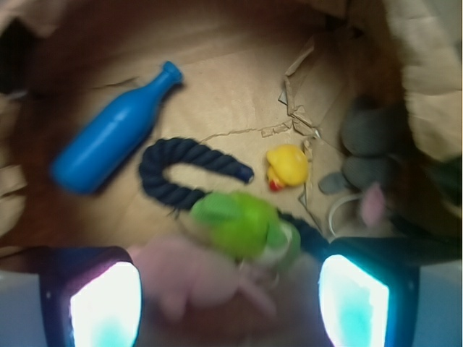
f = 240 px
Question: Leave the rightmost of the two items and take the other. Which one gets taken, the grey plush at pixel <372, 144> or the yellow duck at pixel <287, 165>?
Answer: the yellow duck

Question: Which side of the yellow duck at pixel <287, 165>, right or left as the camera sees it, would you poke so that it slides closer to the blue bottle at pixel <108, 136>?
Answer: right

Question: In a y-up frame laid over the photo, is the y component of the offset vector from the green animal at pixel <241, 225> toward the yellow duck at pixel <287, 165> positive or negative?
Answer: positive

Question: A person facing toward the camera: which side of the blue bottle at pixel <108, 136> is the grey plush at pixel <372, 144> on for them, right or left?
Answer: left

